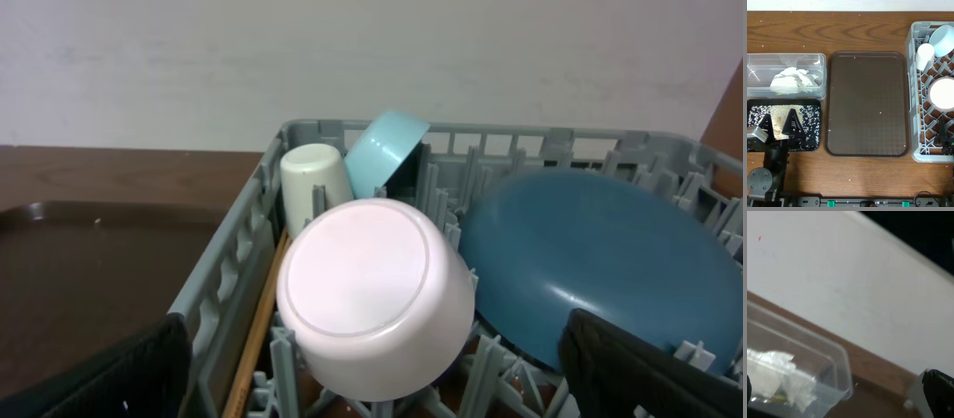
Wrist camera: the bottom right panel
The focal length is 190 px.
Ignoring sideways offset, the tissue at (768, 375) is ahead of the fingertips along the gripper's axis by 13.5 cm.
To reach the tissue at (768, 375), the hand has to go left.
